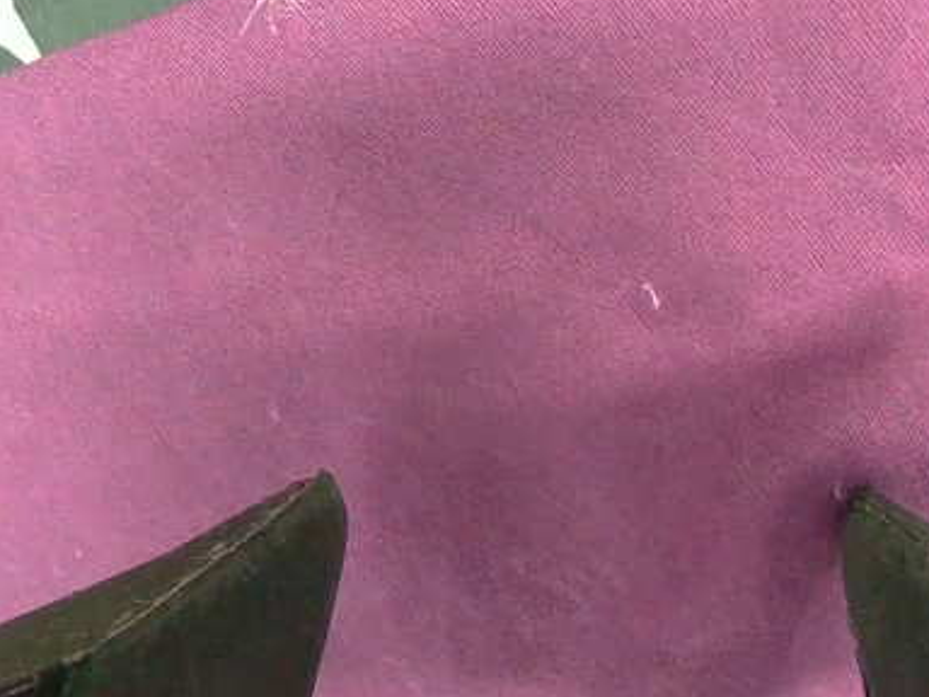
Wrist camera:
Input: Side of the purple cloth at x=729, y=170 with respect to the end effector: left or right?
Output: right
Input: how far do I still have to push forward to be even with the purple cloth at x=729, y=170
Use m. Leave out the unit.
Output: 0.029
